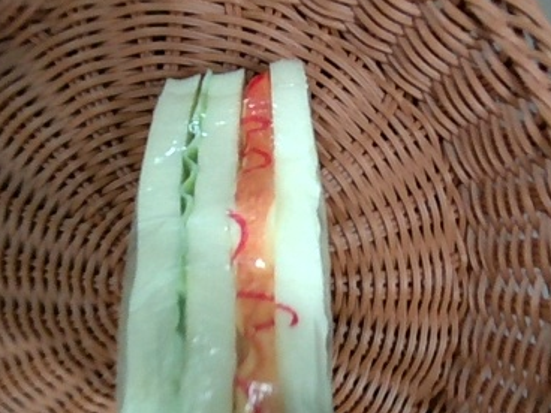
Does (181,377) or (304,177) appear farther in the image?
(304,177)

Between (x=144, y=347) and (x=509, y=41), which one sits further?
(x=509, y=41)

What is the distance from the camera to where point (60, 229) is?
223 mm

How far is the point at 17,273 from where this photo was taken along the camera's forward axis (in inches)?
8.78

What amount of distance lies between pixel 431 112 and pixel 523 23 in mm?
49

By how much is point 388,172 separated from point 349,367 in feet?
0.259

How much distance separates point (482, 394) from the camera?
8.53 inches

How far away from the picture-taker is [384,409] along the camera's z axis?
231mm

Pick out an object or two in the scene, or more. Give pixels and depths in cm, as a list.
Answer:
- basket floor (475, 222): 21.8 cm

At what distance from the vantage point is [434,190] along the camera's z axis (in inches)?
8.59

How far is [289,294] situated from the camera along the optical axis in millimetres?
143

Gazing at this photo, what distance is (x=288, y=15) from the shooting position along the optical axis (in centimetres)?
20.7

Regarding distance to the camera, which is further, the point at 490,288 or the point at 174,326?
the point at 490,288

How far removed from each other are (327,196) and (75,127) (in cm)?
9.5

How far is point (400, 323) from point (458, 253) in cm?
3.6

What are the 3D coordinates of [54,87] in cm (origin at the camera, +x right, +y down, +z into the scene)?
(-7.9, -4.3, 21.3)

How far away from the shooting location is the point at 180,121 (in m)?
0.181

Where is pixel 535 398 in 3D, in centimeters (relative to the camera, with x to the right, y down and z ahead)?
(9.1, 6.8, 19.7)
